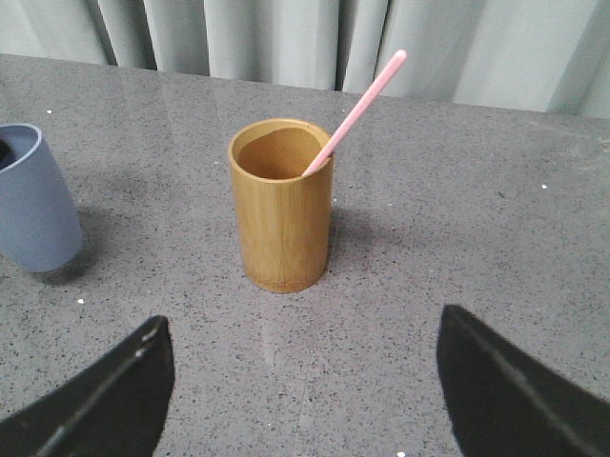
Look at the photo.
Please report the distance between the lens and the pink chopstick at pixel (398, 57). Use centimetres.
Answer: The pink chopstick at pixel (398, 57) sits about 27.9cm away.
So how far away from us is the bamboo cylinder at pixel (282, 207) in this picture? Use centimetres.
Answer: I'd estimate 33.6cm.
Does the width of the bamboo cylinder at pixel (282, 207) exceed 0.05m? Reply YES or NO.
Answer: YES
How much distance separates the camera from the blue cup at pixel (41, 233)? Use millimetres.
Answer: Somewhere near 352mm.
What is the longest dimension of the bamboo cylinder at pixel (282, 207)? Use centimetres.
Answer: It comes to about 14.6cm.
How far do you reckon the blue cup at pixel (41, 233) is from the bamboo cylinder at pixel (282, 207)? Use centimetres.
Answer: It comes to 18.1cm.
